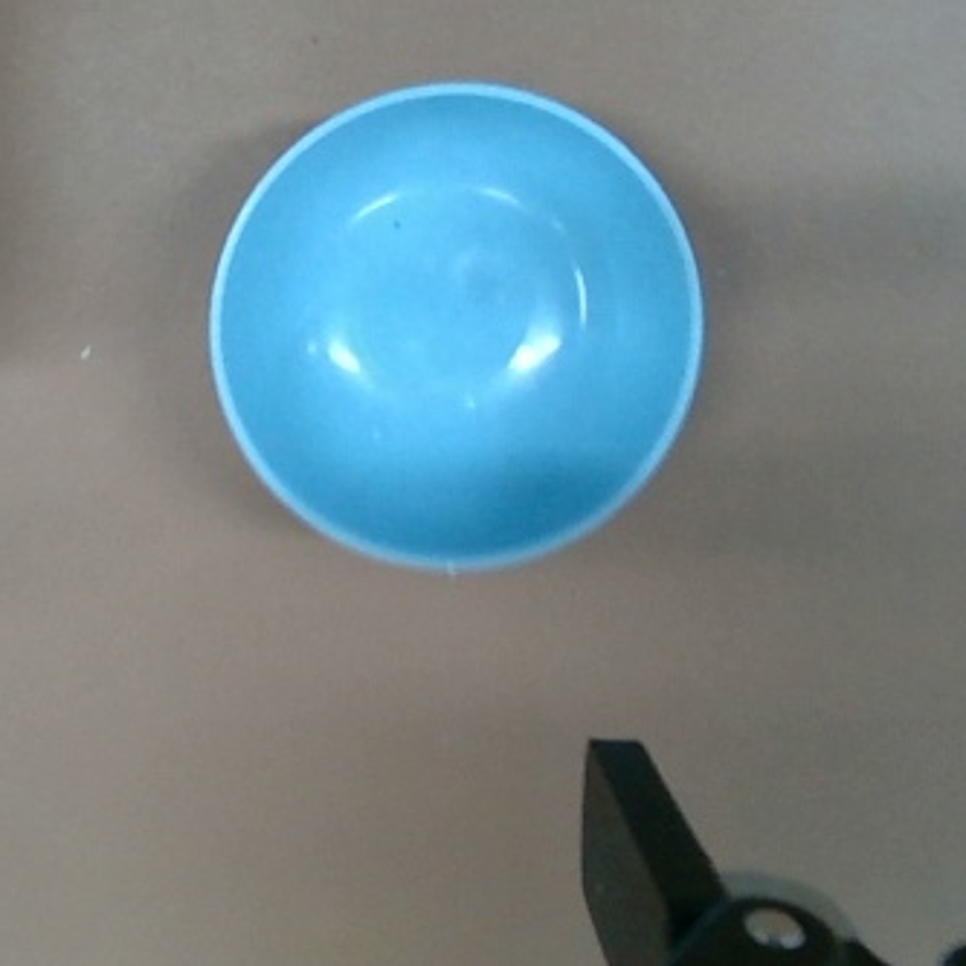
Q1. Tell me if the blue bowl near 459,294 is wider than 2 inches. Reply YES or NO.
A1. YES

